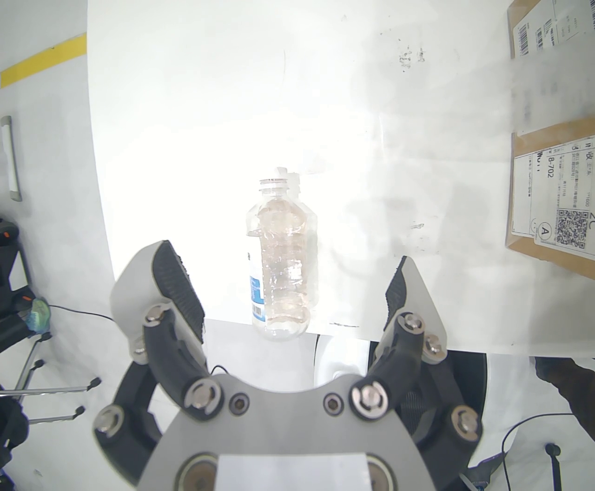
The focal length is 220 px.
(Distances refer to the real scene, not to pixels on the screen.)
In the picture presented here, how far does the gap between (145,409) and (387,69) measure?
12.10 inches

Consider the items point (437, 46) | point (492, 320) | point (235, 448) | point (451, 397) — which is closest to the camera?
point (235, 448)

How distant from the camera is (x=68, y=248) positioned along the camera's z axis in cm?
117.5

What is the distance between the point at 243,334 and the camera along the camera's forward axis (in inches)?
43.12

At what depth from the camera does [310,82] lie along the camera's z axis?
22.7cm

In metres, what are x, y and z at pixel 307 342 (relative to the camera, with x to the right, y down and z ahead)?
(0.083, 0.443, 1.034)

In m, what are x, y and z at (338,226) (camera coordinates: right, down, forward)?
(0.057, -0.025, 0.257)

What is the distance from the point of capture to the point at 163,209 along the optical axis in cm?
29.9

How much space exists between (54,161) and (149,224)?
4.452 ft

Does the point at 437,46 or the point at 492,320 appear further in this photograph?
the point at 492,320

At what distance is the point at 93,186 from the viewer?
41.31 inches

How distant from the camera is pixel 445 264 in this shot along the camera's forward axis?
0.241 meters

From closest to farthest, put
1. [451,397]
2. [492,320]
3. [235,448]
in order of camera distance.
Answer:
[235,448] → [451,397] → [492,320]

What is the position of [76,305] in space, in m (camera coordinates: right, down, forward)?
(-1.288, 0.350, 1.263)

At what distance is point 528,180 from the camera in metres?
0.184

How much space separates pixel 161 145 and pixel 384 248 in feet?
0.996

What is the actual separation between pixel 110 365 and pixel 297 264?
5.623 ft

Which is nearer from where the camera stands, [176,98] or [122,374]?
[176,98]

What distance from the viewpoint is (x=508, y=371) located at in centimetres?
51.6

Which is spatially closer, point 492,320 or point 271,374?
point 492,320

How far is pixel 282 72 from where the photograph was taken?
0.230m

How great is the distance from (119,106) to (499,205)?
0.470 meters

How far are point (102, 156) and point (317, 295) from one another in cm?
35.8
